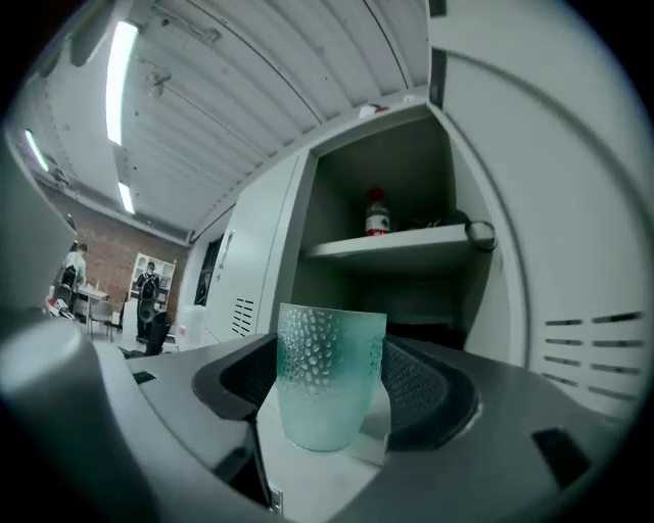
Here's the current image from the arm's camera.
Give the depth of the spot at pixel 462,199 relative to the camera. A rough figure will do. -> The spot at pixel 462,199 sits about 20 cm away.
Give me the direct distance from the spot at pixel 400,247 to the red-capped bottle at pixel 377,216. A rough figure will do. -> The distance is about 21 cm.
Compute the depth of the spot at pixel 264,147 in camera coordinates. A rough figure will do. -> Depth: 129 cm.
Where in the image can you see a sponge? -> I can't spot any sponge.
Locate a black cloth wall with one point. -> I can't tell, because I don't see any black cloth wall.
